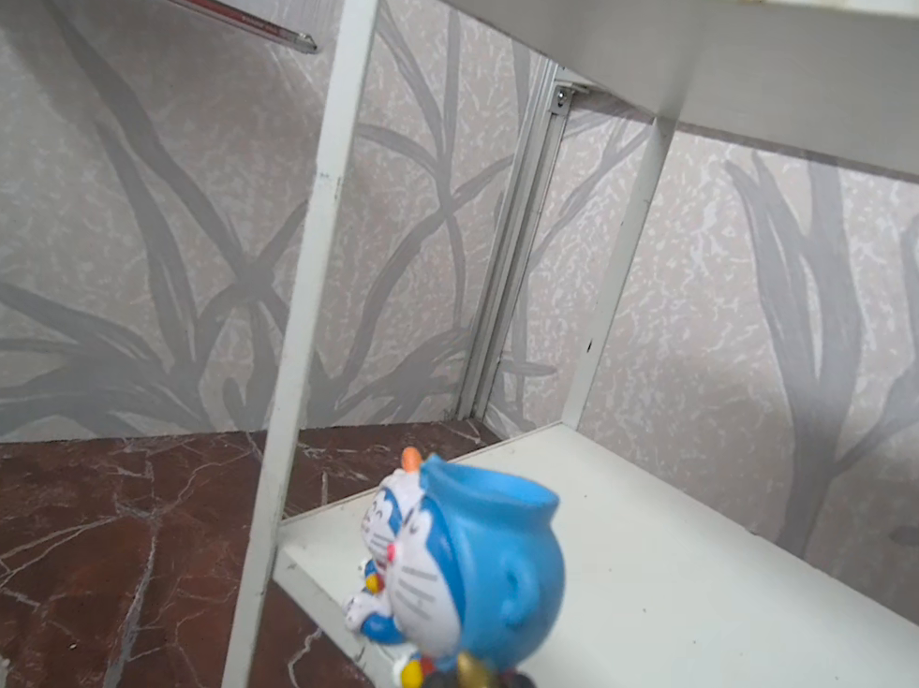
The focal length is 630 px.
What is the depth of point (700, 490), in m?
0.576
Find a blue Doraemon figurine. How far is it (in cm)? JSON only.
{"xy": [476, 567], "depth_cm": 9.0}
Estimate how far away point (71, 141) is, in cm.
49.6
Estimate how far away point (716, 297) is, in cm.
57.1
